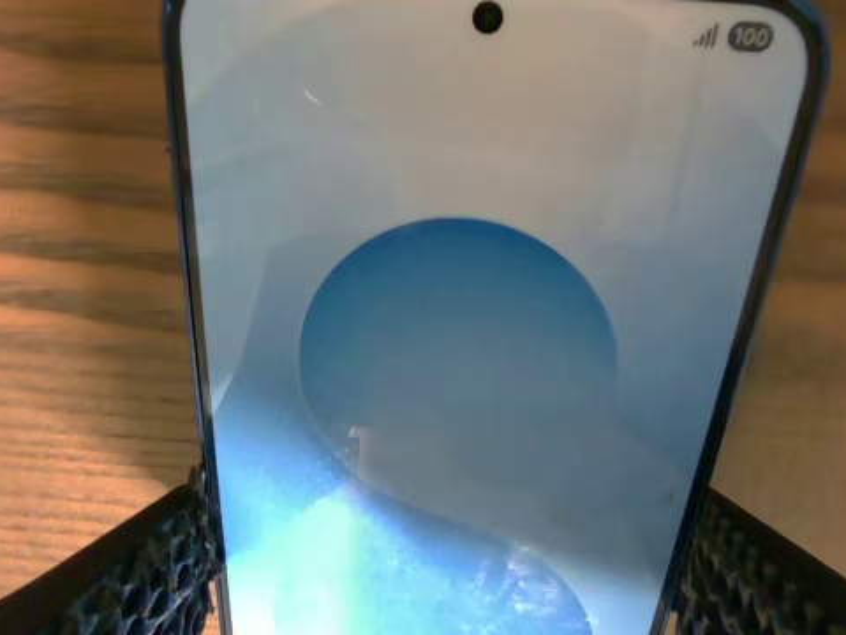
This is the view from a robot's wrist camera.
the phone @ 489,177 distance from viewpoint: 2.8 inches
sideways and up-down fingertip shift to the phone @ 489,177: right: 0.2 inches; up: 2.2 inches
